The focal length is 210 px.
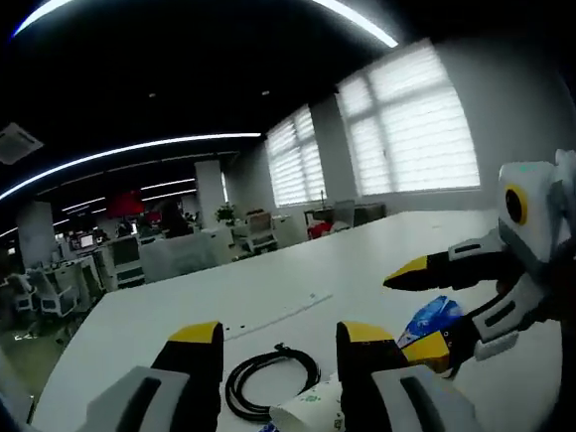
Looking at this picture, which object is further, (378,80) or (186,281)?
(378,80)

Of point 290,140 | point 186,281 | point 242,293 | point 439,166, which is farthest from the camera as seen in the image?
point 290,140

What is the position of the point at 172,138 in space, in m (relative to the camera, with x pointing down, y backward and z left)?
(-1.536, -3.458, 2.232)

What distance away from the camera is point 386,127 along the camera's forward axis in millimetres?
2290

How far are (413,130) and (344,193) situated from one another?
1456mm

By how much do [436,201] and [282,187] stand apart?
324.9 cm

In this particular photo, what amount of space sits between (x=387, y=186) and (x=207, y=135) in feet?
11.287

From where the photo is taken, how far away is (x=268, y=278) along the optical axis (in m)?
0.695

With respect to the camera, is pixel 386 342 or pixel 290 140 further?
pixel 290 140

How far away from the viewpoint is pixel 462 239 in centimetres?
64.4

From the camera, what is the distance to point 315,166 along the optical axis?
3.624 metres

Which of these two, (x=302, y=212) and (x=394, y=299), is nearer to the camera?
(x=394, y=299)

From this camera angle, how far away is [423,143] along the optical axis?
6.309ft

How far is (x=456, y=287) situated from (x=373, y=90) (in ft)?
9.661

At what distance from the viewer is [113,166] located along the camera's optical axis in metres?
3.556

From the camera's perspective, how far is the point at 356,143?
9.112 feet

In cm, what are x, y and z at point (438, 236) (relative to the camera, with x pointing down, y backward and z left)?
(8.3, -76.2, -67.2)

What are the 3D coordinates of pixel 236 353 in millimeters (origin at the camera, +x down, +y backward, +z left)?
(244, -311, 91)

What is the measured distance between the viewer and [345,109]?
2798mm

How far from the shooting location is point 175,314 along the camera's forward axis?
476 millimetres

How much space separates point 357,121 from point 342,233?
2.130 m

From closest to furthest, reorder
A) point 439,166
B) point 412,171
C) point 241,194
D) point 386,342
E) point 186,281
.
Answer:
point 386,342
point 186,281
point 439,166
point 412,171
point 241,194

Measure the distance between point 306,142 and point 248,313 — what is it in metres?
3.643
